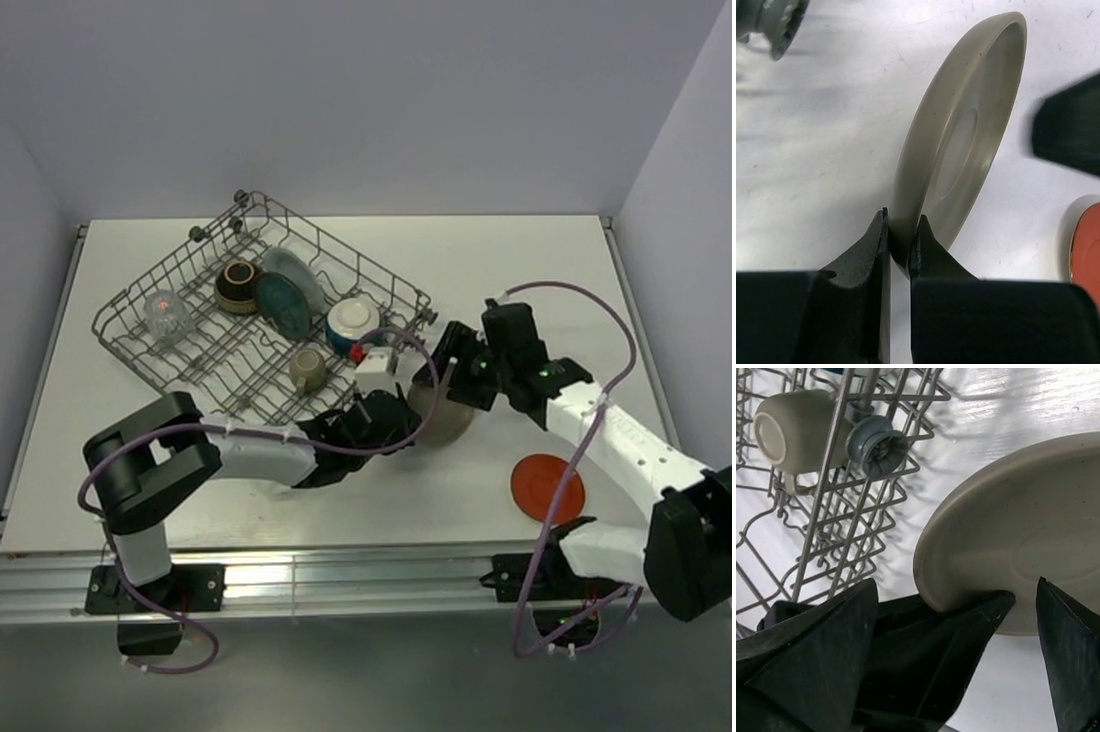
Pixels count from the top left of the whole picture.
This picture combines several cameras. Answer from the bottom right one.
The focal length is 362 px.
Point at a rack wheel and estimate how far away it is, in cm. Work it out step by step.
Pixel: (876, 447)
Opposite edges: (854, 427), (897, 467)
Size in pixels = √((897 - 854)² + (467 - 427)²) = 59 px
Real size ≈ 3.1 cm
Distance = focal length × real size / size in pixels = 362 × 3.1 / 59 = 19.0 cm
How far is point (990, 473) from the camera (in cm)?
12.7
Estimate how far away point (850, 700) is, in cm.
11.6
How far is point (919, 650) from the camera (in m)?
0.18
